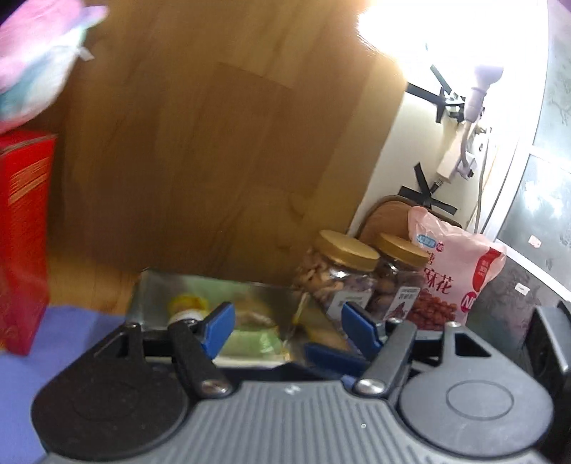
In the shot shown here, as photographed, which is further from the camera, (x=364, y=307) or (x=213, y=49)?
(x=364, y=307)

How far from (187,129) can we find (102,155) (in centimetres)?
10.3

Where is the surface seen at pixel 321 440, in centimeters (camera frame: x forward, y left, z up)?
(4.3, -0.6, -3.9)

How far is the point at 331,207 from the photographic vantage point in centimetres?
38.9

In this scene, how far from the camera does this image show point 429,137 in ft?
1.340

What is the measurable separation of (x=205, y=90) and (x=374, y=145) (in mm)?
249

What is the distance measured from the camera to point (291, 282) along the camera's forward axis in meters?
0.429

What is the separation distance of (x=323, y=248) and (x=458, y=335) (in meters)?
0.267

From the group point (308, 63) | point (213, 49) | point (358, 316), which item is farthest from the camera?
point (308, 63)

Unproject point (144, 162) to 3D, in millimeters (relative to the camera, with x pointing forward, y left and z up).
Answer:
(253, 164, 91)

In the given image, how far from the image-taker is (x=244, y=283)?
307mm

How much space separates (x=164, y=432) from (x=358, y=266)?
31.5cm

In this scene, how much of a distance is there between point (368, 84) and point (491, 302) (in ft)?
1.995

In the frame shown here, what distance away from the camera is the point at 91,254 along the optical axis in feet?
0.873

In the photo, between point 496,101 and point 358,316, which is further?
point 496,101

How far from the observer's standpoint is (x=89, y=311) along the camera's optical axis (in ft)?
0.788

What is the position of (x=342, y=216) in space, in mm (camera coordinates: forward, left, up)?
(408, -78, 44)

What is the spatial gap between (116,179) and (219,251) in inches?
6.52

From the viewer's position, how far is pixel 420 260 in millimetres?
375

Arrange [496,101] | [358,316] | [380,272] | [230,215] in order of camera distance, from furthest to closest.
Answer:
[496,101]
[380,272]
[230,215]
[358,316]

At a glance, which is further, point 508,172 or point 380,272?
point 508,172

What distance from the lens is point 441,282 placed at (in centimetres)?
42.0

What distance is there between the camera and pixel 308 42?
0.804 ft
